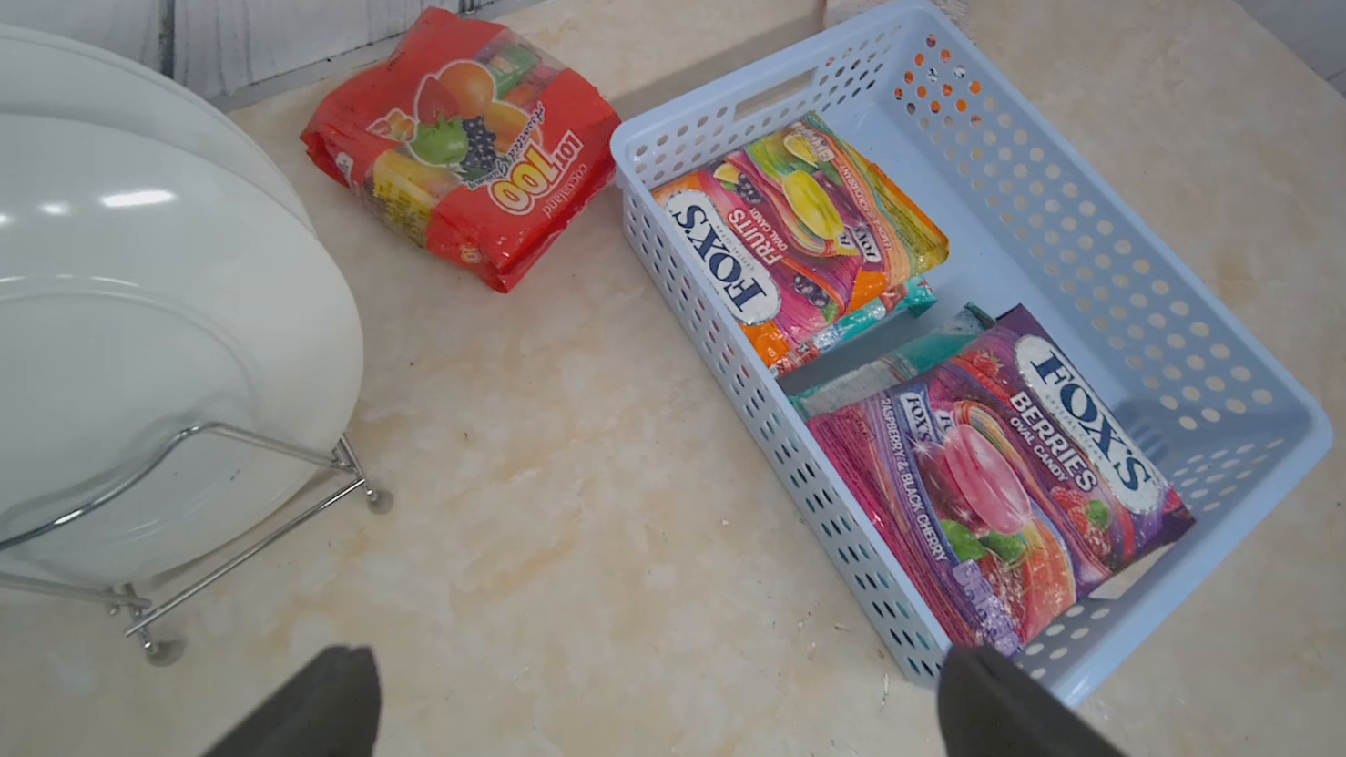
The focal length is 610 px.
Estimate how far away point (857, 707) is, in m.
0.320
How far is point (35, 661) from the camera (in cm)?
29.6
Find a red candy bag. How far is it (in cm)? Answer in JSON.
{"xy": [464, 137], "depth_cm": 37.5}
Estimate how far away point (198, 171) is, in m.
0.212
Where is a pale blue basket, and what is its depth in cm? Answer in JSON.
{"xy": [1053, 247], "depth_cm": 39.9}
